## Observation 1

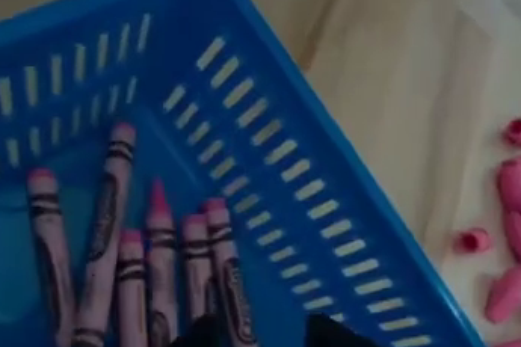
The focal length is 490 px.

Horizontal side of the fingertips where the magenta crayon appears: left
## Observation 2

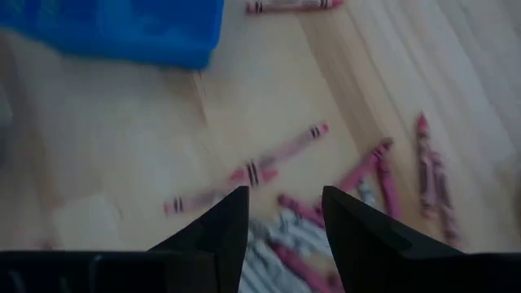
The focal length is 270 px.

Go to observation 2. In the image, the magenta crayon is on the right.
